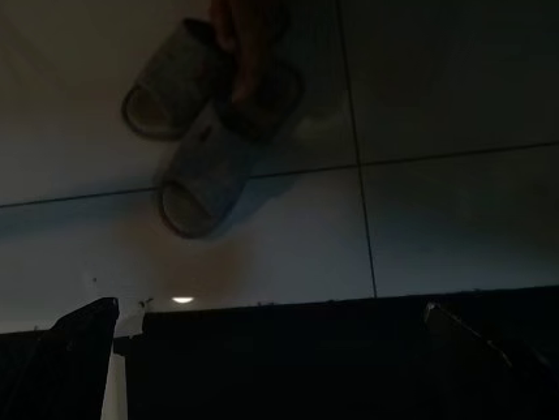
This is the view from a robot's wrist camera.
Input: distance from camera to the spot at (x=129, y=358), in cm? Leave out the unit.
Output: 64.1
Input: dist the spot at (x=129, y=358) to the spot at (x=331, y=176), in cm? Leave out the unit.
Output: 34.2
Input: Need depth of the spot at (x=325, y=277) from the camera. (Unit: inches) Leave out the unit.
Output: 26.1
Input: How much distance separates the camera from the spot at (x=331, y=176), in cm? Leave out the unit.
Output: 69.5
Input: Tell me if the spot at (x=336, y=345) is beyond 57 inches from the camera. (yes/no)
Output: no
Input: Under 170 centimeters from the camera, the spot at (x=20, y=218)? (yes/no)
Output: yes
